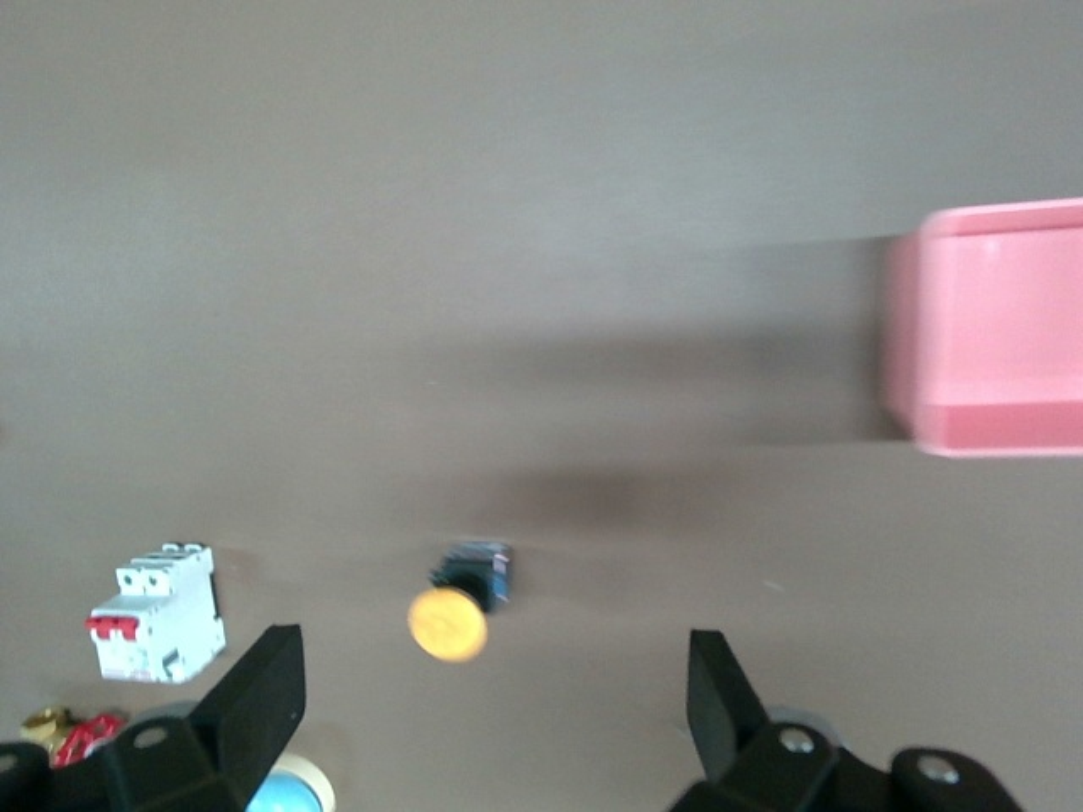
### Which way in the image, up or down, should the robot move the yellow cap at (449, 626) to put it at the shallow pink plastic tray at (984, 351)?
up

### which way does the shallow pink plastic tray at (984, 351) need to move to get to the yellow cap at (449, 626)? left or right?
left

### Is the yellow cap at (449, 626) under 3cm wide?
no

